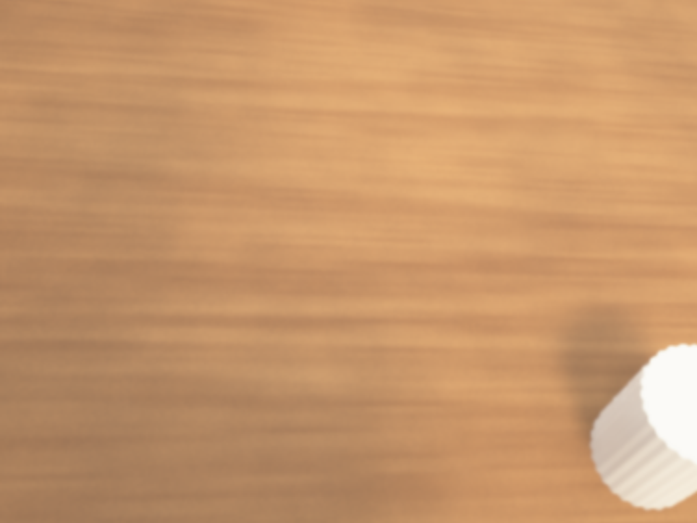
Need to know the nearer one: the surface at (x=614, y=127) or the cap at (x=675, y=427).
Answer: The cap at (x=675, y=427).
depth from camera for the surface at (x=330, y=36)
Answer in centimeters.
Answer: 23.3 cm.
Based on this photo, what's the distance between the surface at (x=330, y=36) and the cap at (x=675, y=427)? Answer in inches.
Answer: 6.2 in.
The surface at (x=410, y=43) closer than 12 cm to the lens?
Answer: No.
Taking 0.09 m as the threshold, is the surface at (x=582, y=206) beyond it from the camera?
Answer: Yes.
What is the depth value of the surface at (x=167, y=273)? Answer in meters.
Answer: 0.185 m.
